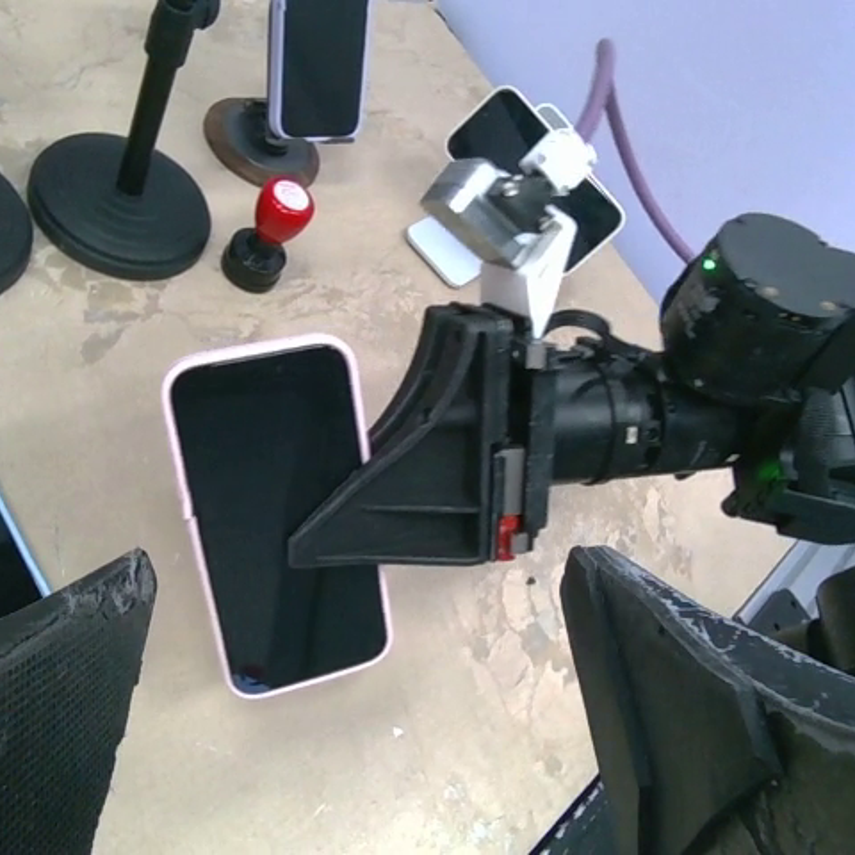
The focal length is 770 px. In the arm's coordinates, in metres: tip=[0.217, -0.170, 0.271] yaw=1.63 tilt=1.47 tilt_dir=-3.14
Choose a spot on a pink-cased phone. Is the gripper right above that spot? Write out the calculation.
Pink-cased phone: pixel (362, 440)
Going straight down, the gripper lands at: (104, 794)
Error right in the picture ≈ 0.046 m
Error up in the picture ≈ 0.112 m
Picture right, in the arm's axes = (cos(yaw), sin(yaw)) = (cos(1.63), sin(1.63)) = (-0.059, 0.998)
Picture up, in the arm's axes = (-sin(yaw), cos(yaw)) = (-0.998, -0.059)
Move = error right × picture right + error up × picture up = 0.046 × (-0.059, 0.998) + 0.112 × (-0.998, -0.059) = (-0.114, 0.039) m
Goal = tip + move = (0.217, -0.170) + (-0.114, 0.039) = (0.103, -0.131) m
Distance to move = √((-0.114)² + 0.039²) = 0.120 m
Lined up (within 0.02 m)? 0.120 ≥ 0.02, so no
